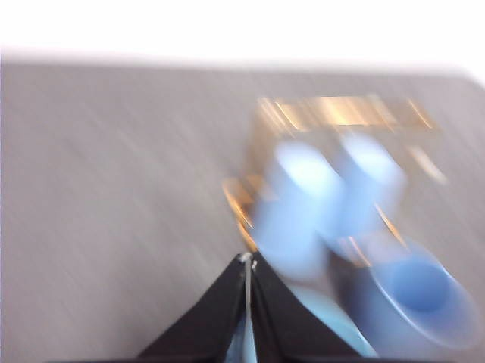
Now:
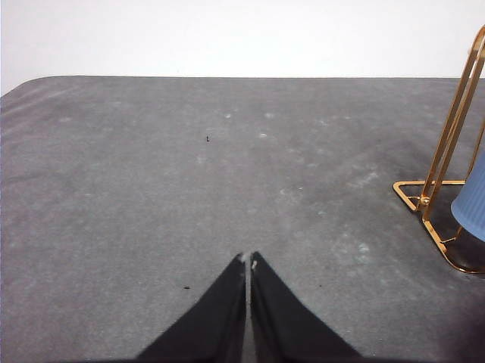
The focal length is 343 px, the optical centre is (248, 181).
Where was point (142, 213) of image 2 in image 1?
[15, 244]
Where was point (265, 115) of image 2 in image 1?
[131, 116]
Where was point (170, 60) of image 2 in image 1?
[28, 41]
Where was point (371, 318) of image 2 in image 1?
hidden
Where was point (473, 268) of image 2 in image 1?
hidden
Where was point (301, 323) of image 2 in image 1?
on the gripper
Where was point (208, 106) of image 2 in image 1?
[74, 104]
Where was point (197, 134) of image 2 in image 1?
[63, 145]
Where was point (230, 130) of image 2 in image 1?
[97, 138]
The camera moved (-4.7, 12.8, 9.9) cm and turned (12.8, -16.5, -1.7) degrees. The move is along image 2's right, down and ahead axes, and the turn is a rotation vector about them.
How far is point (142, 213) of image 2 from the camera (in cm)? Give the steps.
In image 1: (15, 244)
Lens distortion: small
Corrected for the turn = (15, 244) rotated by (-12.8, 16.5, 1.7) degrees = (127, 308)
Shift in y = 308 - 213 = 95 px
Pixels from centre = 308 - 181 = 127 px
Depth = (focal length · move down - pixels from centre · move ahead) / shift = (343 · 12.8 - 127 · 9.9) / 95 = (4390.4 - 1257.3) / 95 = 3133.1 / 95 = 33.0 cm
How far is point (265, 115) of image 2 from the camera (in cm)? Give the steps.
In image 1: (131, 116)
Lens distortion: small
Corrected for the turn = (131, 116) rotated by (-12.8, 16.5, 1.7) degrees = (236, 193)
Shift in y = 193 - 115 = 78 px
Pixels from centre = 193 - 181 = 12 px
Depth = (focal length · move down - pixels from centre · move ahead) / shift = (343 · 12.8 - 12 · 9.9) / 78 = (4390.4 - 118.8) / 78 = 4271.6 / 78 = 54.8 cm
